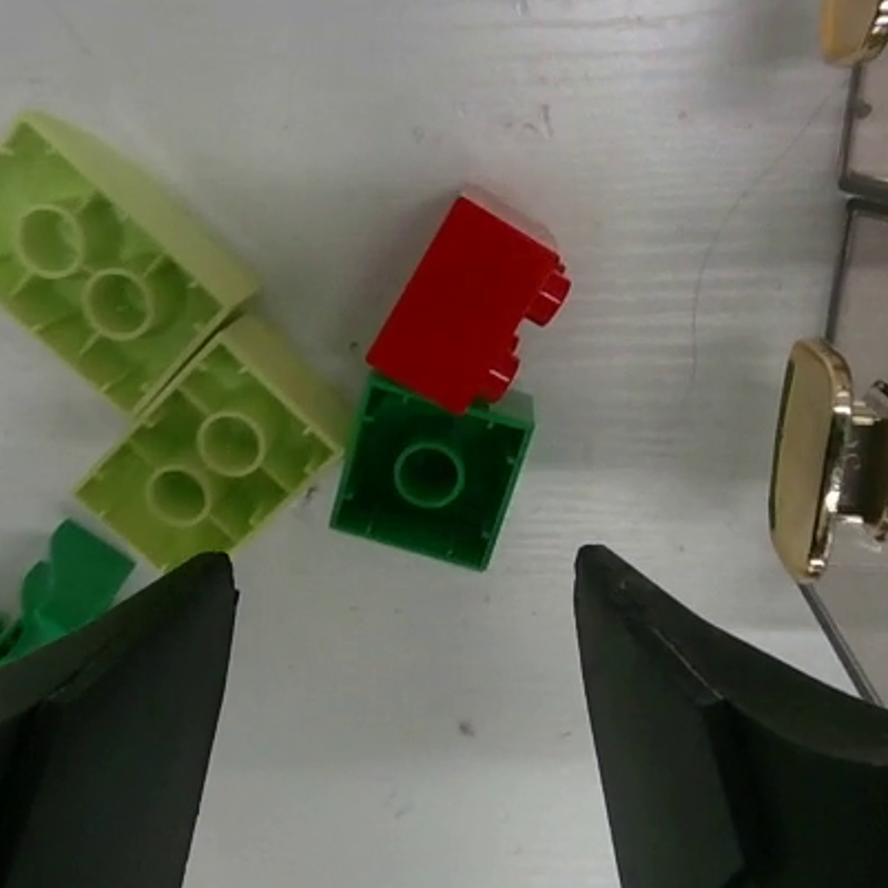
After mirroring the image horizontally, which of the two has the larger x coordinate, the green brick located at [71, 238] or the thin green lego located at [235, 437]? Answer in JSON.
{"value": "the green brick"}
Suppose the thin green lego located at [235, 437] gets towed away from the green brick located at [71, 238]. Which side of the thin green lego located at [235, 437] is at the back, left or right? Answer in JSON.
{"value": "left"}
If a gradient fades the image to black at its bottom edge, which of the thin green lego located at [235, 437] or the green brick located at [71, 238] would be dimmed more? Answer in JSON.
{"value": "the thin green lego"}
